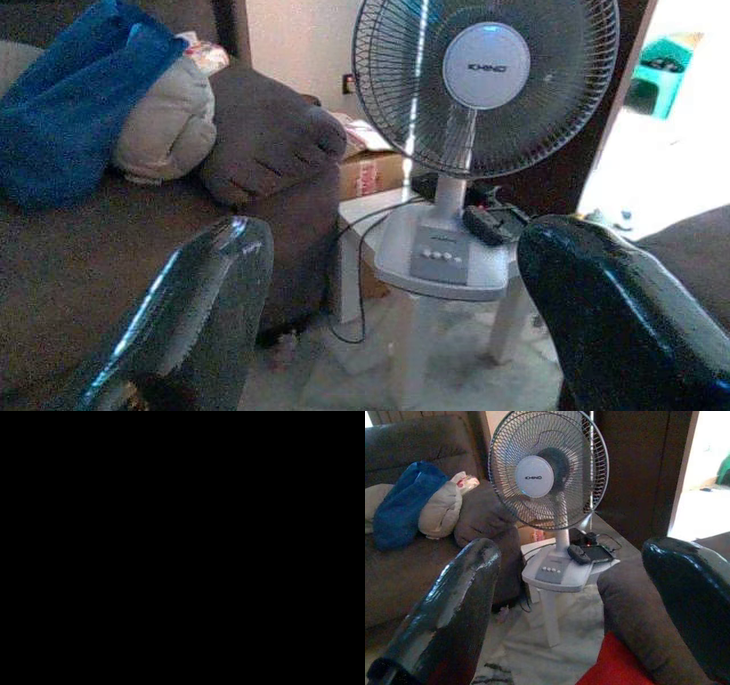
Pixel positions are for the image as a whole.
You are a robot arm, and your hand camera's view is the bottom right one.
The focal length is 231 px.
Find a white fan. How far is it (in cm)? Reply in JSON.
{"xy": [547, 473], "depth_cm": 56.1}
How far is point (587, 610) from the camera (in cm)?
112.5
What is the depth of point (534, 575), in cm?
82.0
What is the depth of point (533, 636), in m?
1.028
